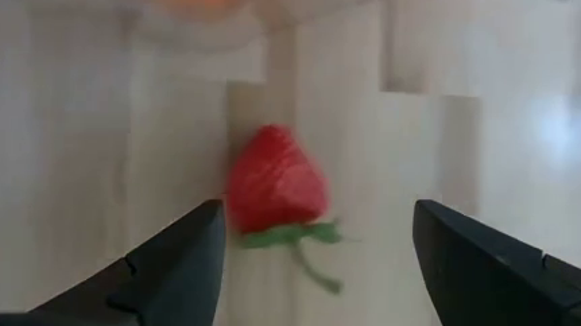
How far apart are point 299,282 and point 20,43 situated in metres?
0.116

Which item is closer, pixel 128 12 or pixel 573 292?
pixel 573 292

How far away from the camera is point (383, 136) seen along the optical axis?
0.161 m

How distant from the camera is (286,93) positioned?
0.151m

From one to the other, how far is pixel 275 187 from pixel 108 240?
5.7cm

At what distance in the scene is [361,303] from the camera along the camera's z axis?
162 millimetres

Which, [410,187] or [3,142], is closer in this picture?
[3,142]

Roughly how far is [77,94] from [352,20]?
0.095 meters

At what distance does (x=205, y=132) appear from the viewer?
0.144 meters

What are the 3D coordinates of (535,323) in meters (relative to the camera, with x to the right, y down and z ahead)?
(0.037, 0.025, 0.067)

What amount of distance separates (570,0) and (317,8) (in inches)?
4.54

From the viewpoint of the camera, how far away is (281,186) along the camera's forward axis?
12.4cm

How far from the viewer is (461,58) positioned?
0.555ft

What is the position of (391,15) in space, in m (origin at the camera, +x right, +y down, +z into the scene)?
(0.037, -0.055, 0.160)

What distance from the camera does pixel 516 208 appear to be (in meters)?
0.179

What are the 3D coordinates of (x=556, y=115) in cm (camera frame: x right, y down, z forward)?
(11.2, -2.0, 18.3)

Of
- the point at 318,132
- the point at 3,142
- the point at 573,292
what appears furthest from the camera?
the point at 318,132

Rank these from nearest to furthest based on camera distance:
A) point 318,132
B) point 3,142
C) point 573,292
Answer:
point 573,292 < point 3,142 < point 318,132

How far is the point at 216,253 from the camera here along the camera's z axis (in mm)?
91

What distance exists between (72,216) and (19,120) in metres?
0.032

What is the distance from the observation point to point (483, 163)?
0.174 meters

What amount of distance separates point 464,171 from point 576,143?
0.058 meters

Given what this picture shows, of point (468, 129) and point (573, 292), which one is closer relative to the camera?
point (573, 292)
